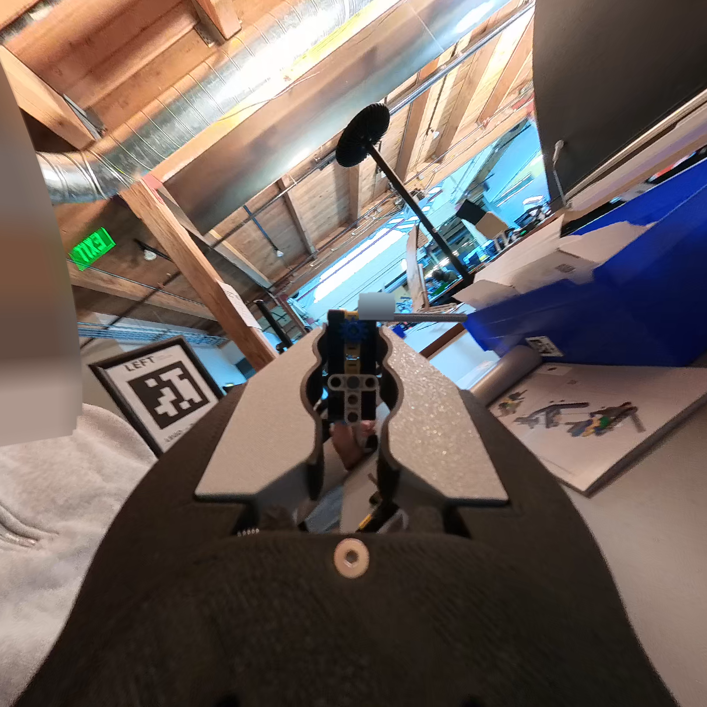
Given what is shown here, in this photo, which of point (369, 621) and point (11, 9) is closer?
point (369, 621)

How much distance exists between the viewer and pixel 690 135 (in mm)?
262

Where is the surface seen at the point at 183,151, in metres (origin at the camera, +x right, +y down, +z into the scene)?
(-1.294, -1.532, 2.254)

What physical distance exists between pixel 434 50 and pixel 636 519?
12.196 ft

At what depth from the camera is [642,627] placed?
0.119m

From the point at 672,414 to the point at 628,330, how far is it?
73 mm

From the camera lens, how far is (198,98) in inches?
71.91

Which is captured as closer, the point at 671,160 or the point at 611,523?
the point at 611,523

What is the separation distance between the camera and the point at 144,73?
2133 millimetres

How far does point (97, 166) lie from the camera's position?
180.3 centimetres

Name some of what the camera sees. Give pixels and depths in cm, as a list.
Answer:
- small lego assembly (352,375): 14.0 cm
- grey axle (428,317): 15.2 cm
- grey sleeve (57,478): 25.1 cm

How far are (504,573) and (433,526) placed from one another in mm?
13

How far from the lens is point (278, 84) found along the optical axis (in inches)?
89.05

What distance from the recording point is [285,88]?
7.646ft

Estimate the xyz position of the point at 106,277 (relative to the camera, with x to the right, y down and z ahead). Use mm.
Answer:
(-2863, -886, 3439)

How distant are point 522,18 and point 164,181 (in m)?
5.182

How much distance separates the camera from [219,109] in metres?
1.917

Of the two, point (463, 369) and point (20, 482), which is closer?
point (20, 482)
